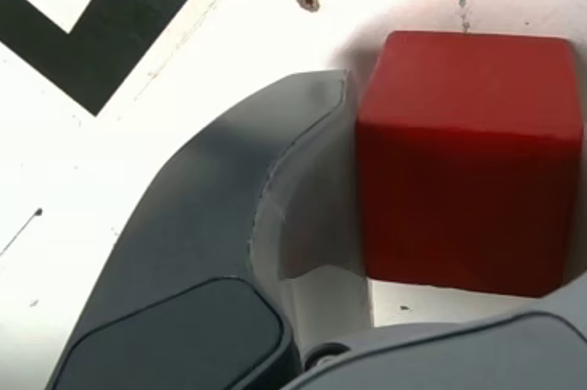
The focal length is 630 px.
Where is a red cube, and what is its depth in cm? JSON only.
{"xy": [470, 121], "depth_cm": 10.8}
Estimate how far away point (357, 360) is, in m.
0.06
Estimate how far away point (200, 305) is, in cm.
7.3
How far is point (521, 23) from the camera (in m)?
0.14
